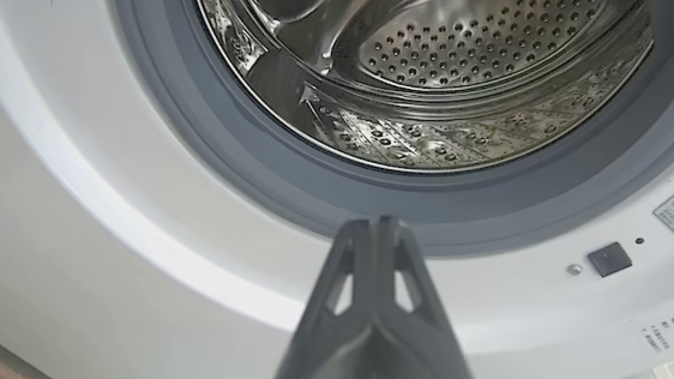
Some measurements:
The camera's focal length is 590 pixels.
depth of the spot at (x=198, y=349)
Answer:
467 millimetres
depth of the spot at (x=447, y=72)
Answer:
721 millimetres
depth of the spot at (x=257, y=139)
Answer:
398 millimetres
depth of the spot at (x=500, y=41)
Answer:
691 millimetres
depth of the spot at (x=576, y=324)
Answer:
395 millimetres
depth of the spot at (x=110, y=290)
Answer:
445 millimetres
